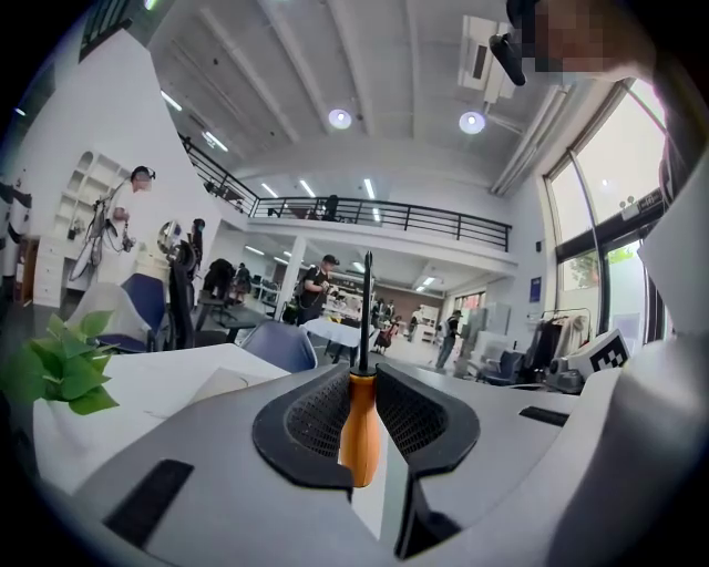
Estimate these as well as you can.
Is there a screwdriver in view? yes
